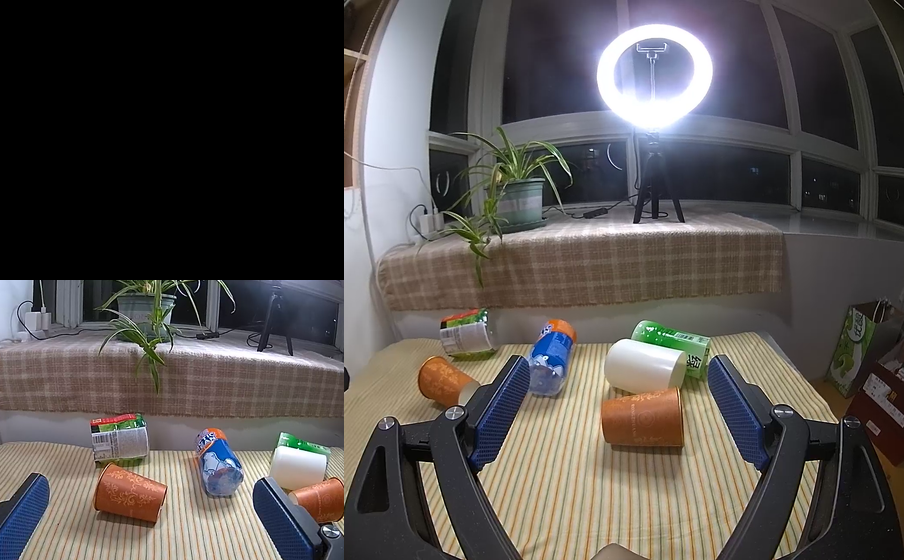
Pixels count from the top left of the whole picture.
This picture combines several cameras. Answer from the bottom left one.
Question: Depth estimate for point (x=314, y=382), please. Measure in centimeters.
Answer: 51.9

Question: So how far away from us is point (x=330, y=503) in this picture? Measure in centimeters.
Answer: 29.2

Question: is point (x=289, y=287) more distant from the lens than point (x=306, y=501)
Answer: yes

